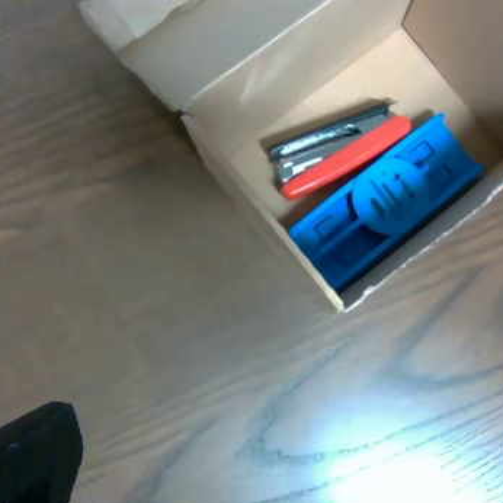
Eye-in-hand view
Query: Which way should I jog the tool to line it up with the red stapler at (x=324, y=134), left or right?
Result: right
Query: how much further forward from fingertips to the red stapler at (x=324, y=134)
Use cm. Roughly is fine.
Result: 27 centimeters
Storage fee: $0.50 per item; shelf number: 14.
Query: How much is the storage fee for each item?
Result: $0.50 per item
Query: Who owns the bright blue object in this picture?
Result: I can't tell from the photo who owns it.
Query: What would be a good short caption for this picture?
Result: Open cardboard box on a wooden surface
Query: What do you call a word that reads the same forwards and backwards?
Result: A word that reads the same in both directions is called a palindrome.
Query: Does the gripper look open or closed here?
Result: Can't tell; only one dark part shows
